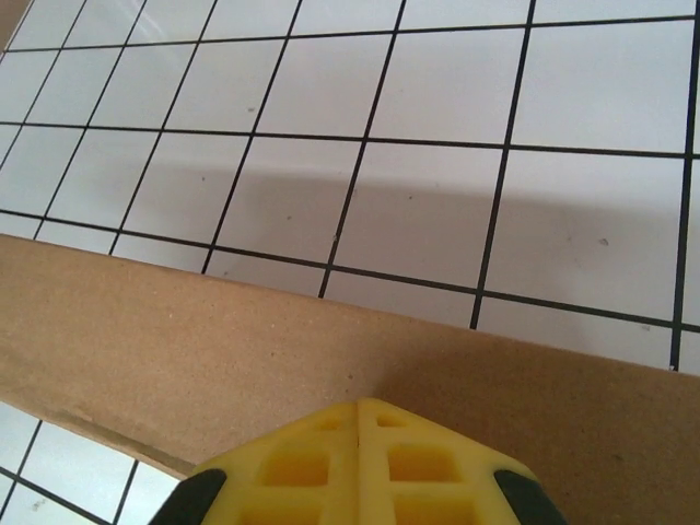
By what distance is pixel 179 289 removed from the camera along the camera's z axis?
14.1cm

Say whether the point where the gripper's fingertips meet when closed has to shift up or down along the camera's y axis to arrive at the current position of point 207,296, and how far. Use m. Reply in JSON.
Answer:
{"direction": "up", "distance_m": 0.025}

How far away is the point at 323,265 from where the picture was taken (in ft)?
0.97

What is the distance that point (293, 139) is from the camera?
340 millimetres

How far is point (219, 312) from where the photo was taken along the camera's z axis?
13.3 centimetres

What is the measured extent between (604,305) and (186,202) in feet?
1.01

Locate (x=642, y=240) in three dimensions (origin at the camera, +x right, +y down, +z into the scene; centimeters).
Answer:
(16.4, -1.5, 23.9)

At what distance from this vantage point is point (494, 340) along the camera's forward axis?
0.339 feet

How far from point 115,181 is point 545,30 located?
37.2 centimetres

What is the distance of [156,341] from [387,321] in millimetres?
76

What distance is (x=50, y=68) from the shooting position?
0.48m

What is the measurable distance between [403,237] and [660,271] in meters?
0.14

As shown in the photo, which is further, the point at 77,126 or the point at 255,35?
the point at 77,126

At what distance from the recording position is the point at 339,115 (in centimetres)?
33.3

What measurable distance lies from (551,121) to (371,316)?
0.23 metres

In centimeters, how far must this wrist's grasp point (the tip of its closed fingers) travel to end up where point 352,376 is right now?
2.0

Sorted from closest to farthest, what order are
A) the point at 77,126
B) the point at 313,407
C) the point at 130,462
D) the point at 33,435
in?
the point at 313,407 → the point at 130,462 → the point at 33,435 → the point at 77,126

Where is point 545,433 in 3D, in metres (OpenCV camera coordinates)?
(0.043, 0.036, 0.094)

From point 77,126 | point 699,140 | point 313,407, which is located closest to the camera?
point 313,407

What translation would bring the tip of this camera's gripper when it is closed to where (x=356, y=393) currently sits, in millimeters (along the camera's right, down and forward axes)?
(0, -2, 18)

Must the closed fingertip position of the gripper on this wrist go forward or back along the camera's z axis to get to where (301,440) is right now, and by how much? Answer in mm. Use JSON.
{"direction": "back", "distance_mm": 20}

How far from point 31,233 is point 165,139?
0.16 m

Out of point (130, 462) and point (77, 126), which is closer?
point (130, 462)

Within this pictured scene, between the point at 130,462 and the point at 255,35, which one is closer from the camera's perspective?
the point at 130,462

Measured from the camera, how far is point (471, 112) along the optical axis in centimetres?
29.8

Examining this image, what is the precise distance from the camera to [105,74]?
447 millimetres

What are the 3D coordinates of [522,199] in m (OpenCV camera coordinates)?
(0.107, -0.042, 0.268)
